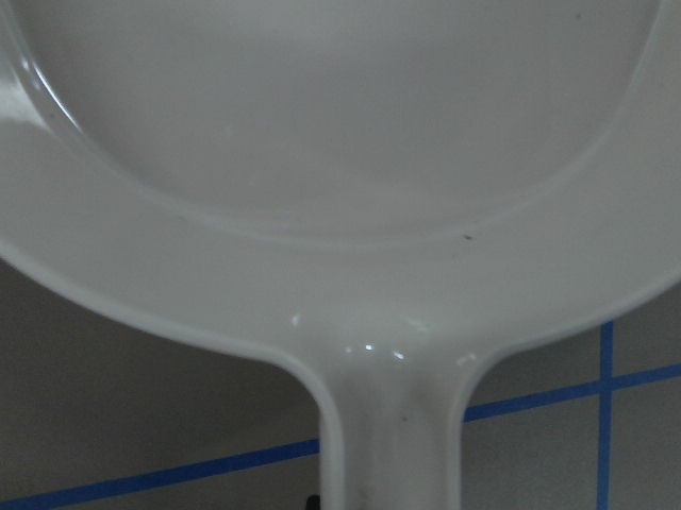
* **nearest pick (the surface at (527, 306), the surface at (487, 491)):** The surface at (527, 306).
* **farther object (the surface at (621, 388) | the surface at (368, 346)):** The surface at (621, 388).
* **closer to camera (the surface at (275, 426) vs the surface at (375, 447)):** The surface at (375, 447).
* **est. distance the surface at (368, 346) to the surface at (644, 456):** 347 mm.
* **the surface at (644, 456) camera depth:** 385 mm.
